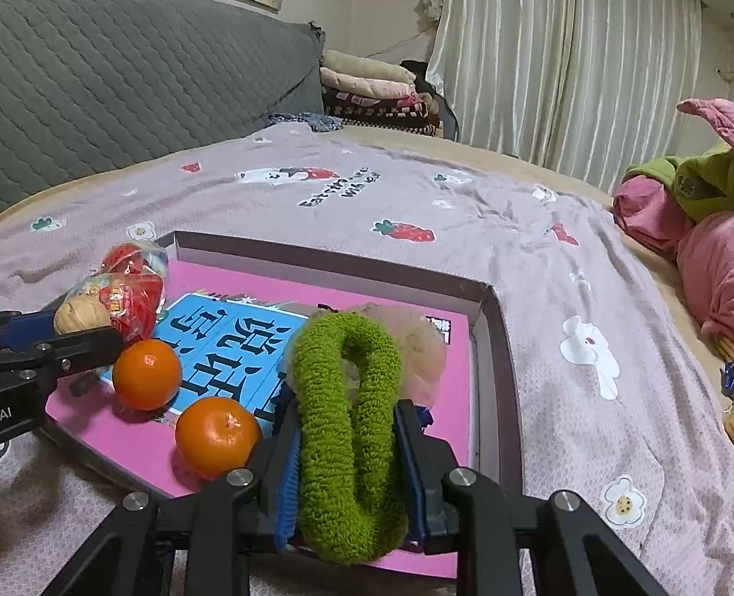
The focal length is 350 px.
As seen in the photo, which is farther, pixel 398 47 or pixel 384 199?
pixel 398 47

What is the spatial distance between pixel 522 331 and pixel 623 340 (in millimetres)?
125

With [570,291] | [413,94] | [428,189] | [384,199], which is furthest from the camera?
[413,94]

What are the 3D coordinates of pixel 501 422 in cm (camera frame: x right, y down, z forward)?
(6.8, 6.1, 15.9)

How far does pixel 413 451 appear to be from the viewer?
8.5cm

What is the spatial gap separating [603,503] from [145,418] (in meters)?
0.254

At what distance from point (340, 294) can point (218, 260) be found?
0.124 m

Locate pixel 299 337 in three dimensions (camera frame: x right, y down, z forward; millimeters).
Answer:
(-24, 14, 123)

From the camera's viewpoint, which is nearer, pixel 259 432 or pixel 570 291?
pixel 259 432

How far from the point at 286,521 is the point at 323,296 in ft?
0.720

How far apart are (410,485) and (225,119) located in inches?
49.61

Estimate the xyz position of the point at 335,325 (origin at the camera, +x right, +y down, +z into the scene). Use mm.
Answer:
(-12, 10, 127)

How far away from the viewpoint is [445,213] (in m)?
0.505

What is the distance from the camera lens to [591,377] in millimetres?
217

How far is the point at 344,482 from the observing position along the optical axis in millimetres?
86

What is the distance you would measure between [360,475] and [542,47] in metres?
2.866

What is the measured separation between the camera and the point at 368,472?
9.0cm

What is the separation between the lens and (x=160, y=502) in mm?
62

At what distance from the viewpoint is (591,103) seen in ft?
6.221

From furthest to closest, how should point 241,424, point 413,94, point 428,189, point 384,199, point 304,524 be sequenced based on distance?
1. point 413,94
2. point 428,189
3. point 384,199
4. point 241,424
5. point 304,524

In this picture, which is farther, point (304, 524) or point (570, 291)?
point (570, 291)

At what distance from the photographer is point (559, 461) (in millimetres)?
153

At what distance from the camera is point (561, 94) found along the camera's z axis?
1.972 m
